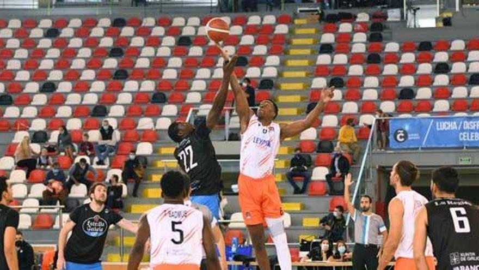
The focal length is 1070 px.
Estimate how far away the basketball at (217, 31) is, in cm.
1239.1
